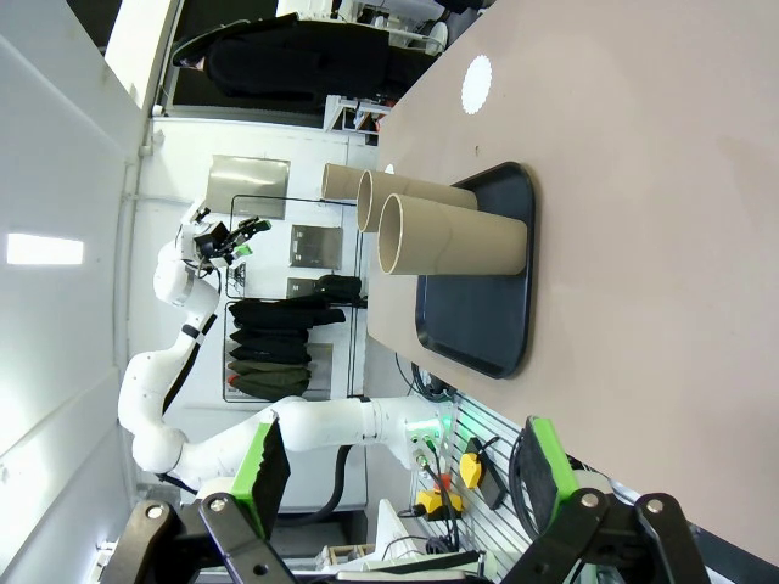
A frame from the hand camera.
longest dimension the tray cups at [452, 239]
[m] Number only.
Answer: 0.173
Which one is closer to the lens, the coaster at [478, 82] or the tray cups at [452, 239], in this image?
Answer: tray cups
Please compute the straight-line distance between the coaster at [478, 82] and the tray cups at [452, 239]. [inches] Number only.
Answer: 12.6
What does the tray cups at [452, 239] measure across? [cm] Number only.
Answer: 7.5
